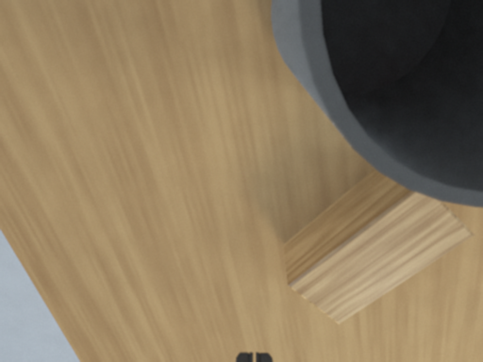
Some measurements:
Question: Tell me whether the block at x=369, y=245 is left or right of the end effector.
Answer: Right

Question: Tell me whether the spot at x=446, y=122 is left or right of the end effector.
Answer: Right

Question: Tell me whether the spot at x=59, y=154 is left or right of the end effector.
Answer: Left

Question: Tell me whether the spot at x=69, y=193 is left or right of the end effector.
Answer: Left

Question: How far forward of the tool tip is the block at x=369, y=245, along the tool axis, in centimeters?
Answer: 4.1 centimeters

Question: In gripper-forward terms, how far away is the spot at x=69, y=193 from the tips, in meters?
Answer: 0.078 meters

